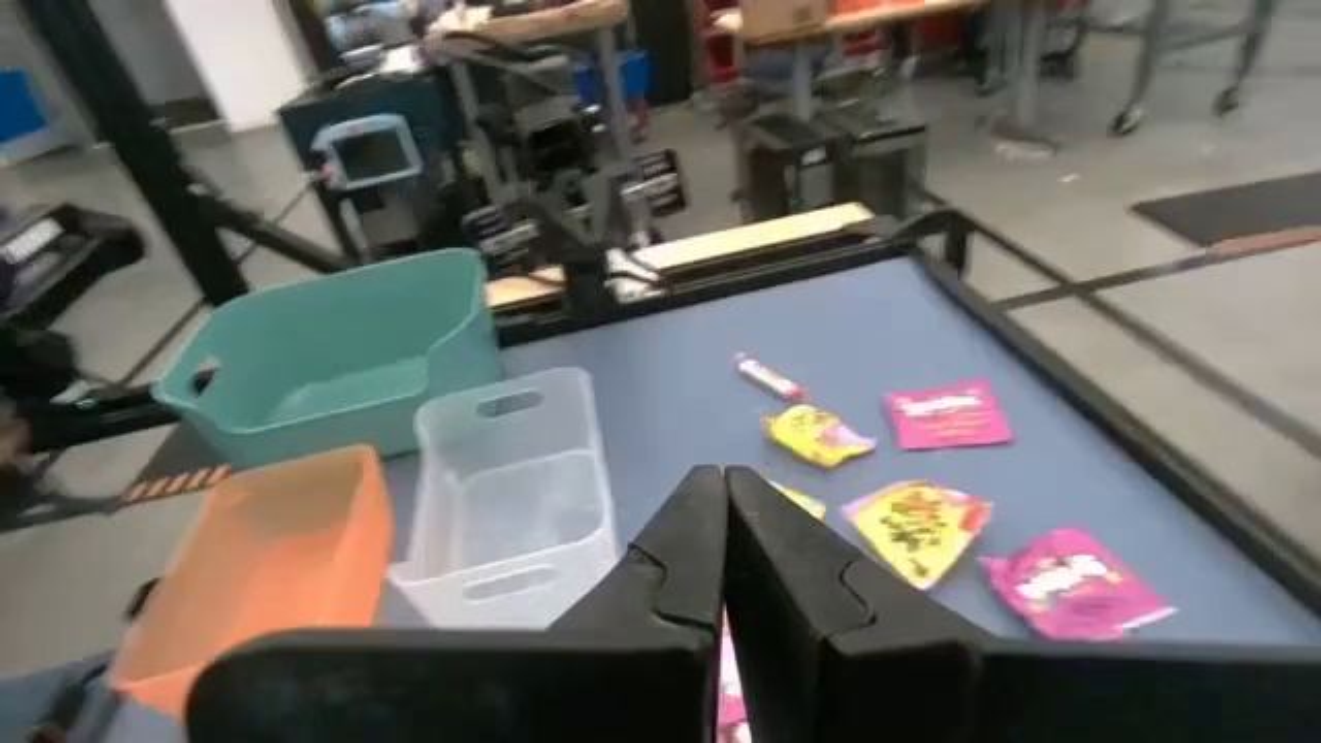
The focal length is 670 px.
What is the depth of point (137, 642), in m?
0.401
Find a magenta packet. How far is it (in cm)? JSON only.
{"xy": [1061, 580], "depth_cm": 40.1}
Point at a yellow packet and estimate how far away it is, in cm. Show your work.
Location: (806, 430)
Edges: (803, 458), (830, 413)
Apparent size = √((830 − 803)² + (458 − 413)²) = 52 px
Actual size ≈ 4.2 cm
Distance = focal length × actual size ÷ apparent size = 670 × 4.2 ÷ 52 = 54.1 cm
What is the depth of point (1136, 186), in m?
2.701
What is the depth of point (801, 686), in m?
0.066
